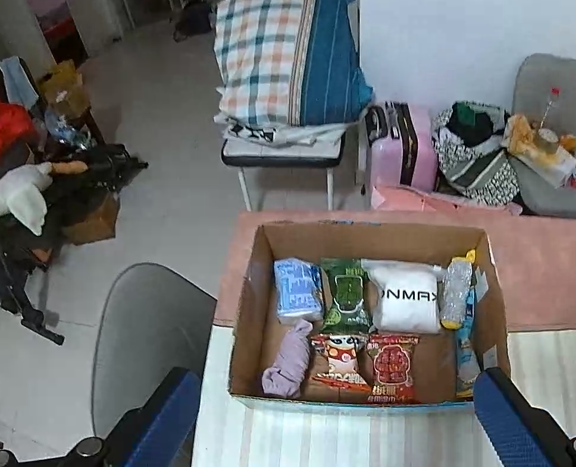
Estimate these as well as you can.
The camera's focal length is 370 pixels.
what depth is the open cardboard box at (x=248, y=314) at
48.4 cm
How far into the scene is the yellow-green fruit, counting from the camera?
Can't see any yellow-green fruit
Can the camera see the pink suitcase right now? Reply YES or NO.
YES
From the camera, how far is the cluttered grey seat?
96.6 cm
